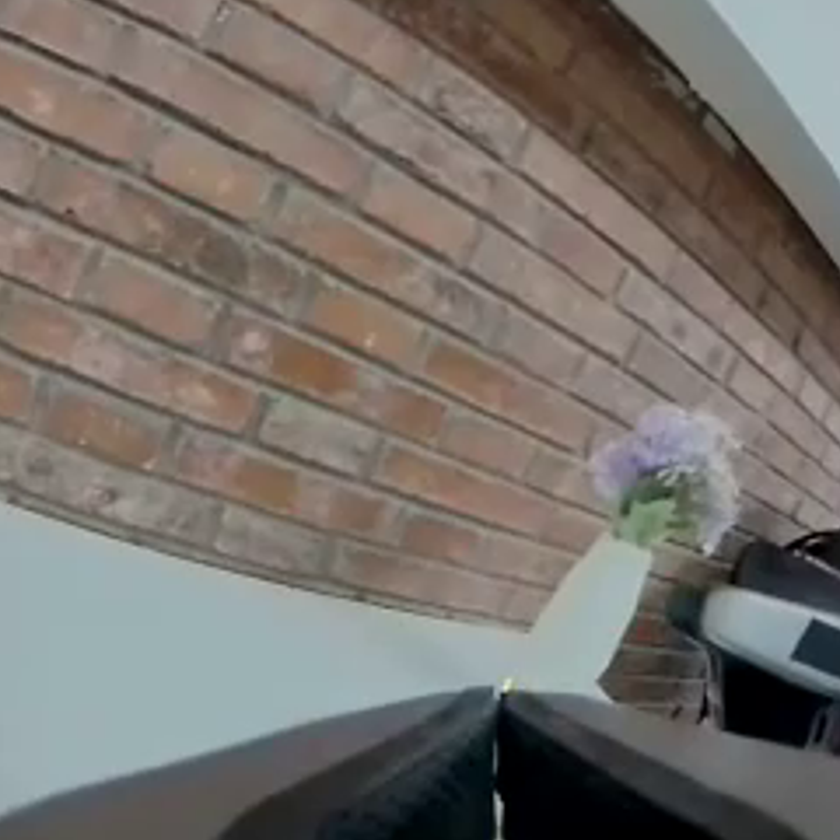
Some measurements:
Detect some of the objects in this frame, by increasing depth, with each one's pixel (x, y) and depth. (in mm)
- purple flower bouquet: [673, 474]; 391 mm
- white vase: [586, 617]; 448 mm

